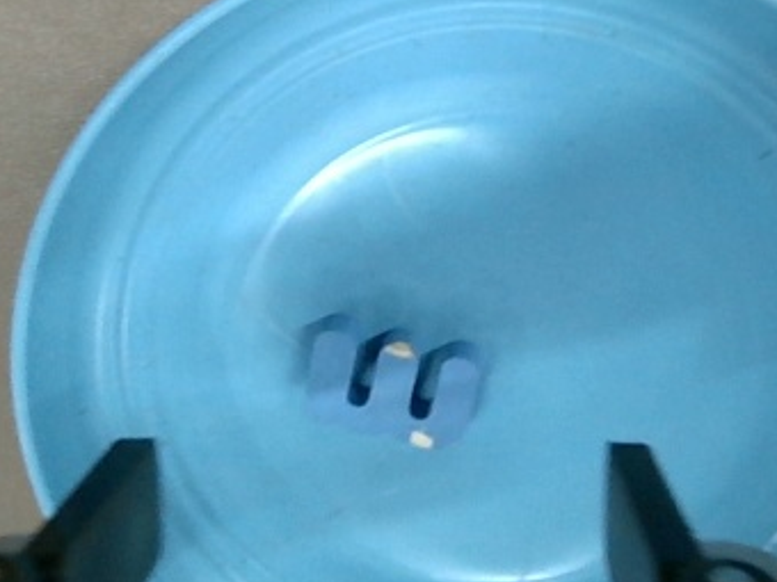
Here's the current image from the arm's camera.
Guess how far the blue plate located at [657, 181] is from the lens. A rough figure will do.
186 millimeters
Before approaching the blue plate located at [657, 181], how far must I move horizontally and vertically to be lined up? A rough figure will do.
56 millimeters to the right, 58 millimeters up
